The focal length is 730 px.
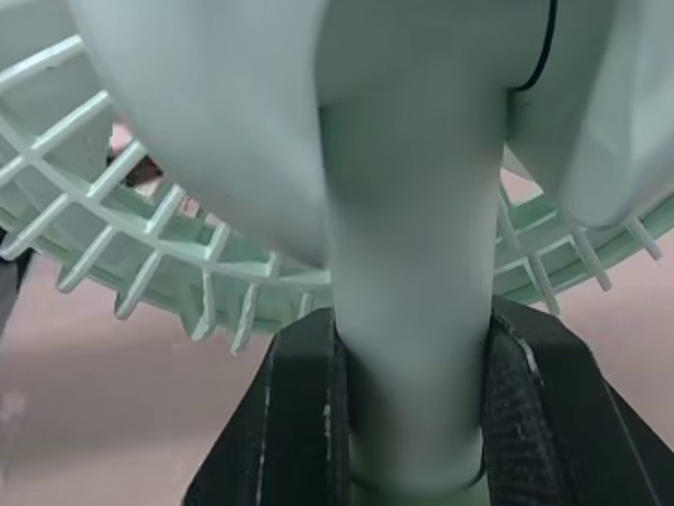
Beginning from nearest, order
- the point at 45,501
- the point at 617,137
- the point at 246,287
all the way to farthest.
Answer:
the point at 617,137
the point at 246,287
the point at 45,501

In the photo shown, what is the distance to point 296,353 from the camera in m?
0.075

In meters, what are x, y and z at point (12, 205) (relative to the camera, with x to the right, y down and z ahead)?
(-0.039, -0.006, 0.088)

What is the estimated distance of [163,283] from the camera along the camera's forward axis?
9.8 centimetres

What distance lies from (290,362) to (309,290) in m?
0.028

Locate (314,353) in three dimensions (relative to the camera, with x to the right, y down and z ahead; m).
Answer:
(-0.002, 0.010, 0.075)

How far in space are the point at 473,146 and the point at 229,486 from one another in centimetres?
3.7

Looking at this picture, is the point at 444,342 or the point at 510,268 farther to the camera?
the point at 510,268

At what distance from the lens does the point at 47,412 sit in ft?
1.031

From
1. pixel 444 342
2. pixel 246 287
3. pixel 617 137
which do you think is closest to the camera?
pixel 617 137

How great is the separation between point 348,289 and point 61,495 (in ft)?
0.785

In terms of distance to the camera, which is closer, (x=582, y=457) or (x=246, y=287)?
(x=582, y=457)

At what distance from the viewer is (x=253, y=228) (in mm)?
58

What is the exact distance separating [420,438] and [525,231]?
0.034 meters

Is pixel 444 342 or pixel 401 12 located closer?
pixel 401 12

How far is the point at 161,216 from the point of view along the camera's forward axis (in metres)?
0.092

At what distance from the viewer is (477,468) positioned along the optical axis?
0.092 meters

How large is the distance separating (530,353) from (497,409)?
0.41 inches

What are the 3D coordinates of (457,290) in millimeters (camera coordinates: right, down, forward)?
(12, 4, 75)

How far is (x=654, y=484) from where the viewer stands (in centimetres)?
6.2

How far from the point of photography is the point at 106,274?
9.5 centimetres

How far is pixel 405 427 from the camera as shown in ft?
0.277

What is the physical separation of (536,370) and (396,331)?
1.5 cm
